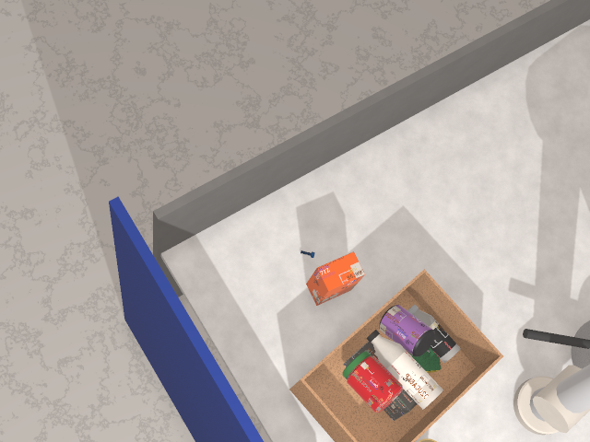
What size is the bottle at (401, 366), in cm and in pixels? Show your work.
True size ≈ 19.7 cm
Endpoints: (370, 333), (433, 400)
Size in the image = √((433 - 370)² + (400 - 333)²) = 92 px
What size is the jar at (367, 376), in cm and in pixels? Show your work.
True size ≈ 11.8 cm
Endpoints: (352, 360), (391, 401)
Size in the image = √((391 - 352)² + (401 - 360)²) = 57 px
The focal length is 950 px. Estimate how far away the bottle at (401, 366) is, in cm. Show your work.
Distance = focal length × true size / size in the image = 950 × 19.7 / 92 = 203.4 cm
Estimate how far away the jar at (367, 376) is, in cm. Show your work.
Distance = focal length × true size / size in the image = 950 × 11.8 / 57 = 196.7 cm
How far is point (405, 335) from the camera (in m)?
2.13
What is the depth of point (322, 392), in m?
2.20
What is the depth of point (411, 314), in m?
2.17
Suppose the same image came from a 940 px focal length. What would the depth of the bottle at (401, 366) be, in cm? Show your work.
Distance = focal length × true size / size in the image = 940 × 19.7 / 92 = 201.3 cm
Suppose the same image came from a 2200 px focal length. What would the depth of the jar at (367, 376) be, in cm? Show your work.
Distance = focal length × true size / size in the image = 2200 × 11.8 / 57 = 455.4 cm
